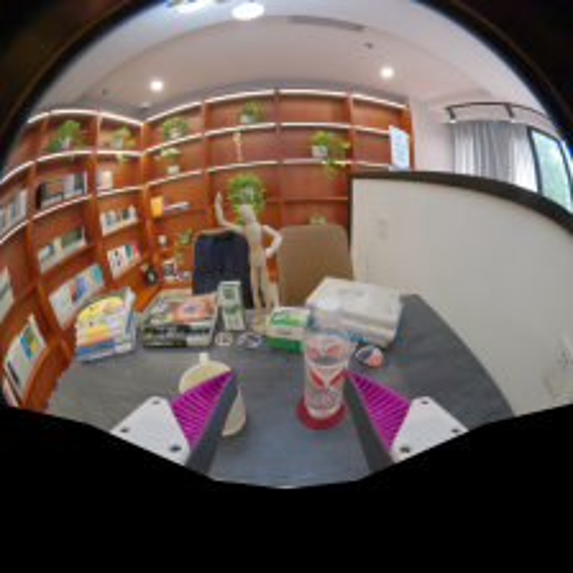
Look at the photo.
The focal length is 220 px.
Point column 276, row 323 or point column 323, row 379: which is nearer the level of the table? Of point column 276, row 323 and point column 323, row 379, point column 276, row 323 is lower.
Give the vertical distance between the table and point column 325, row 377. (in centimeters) Point column 325, row 377 is 13.0 cm above the table.
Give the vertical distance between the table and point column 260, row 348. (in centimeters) Point column 260, row 348 is 0.0 cm above the table.
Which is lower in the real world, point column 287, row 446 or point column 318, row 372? The one that's lower is point column 287, row 446.
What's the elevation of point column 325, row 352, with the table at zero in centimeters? Relative to the table, the height of point column 325, row 352 is 17.4 cm.
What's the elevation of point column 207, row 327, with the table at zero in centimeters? Point column 207, row 327 is 3.1 cm above the table.
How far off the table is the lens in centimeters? The lens's height over the table is 37.0 cm.
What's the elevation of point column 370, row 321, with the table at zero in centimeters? Measured up from the table, point column 370, row 321 is at 6.1 cm.
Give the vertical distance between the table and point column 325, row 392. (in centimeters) Point column 325, row 392 is 9.0 cm above the table.
